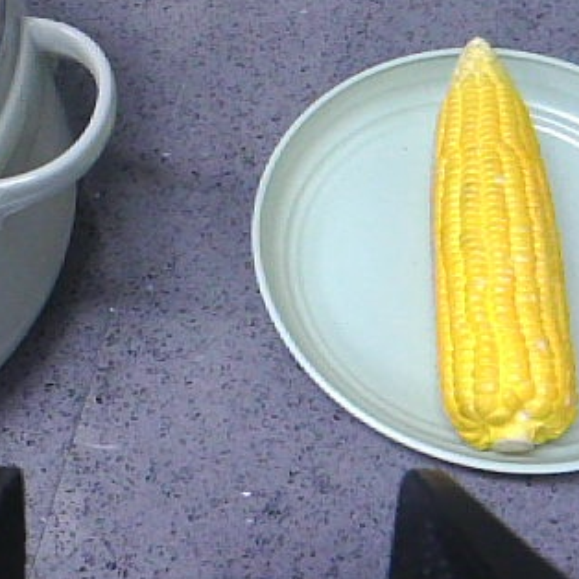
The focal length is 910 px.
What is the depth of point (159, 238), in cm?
41.2
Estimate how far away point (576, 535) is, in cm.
34.4
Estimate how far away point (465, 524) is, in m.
0.101
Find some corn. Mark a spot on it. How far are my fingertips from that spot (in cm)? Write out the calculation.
Where the fingertips would meet: pixel (220, 533), depth ≈ 12.0 cm
Corn: pixel (504, 343), depth ≈ 32.4 cm
Forward = object depth − fingertip depth = 32.4 − 12.0 = 20.4 cm
Right of the fingertips ≈ 10.0 cm
Down from the fingertips ≈ -1.7 cm
Distance = √(forward² + right² + down²) = √(20.4² + 10.0² + (-1.7)²) = 22.8 cm
